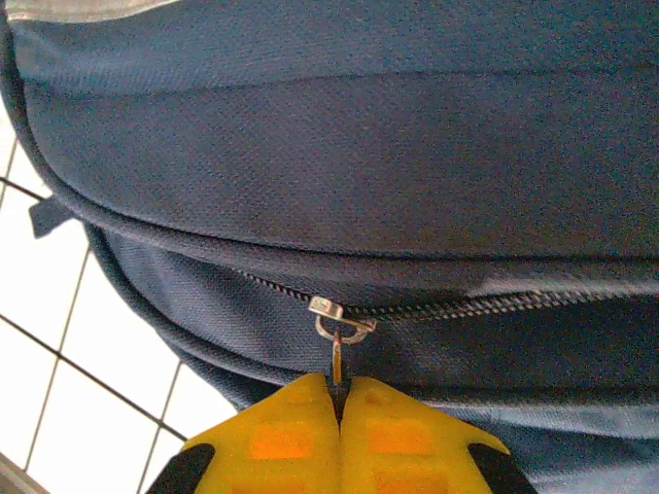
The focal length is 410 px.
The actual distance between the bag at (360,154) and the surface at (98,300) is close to 25.9 cm.
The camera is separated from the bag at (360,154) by 8.9 cm.
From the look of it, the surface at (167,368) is 26.0 cm from the camera.
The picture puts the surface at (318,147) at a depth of 9.1 cm.
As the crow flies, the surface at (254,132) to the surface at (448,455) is 7.8 cm.
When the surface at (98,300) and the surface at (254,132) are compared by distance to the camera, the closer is the surface at (254,132).
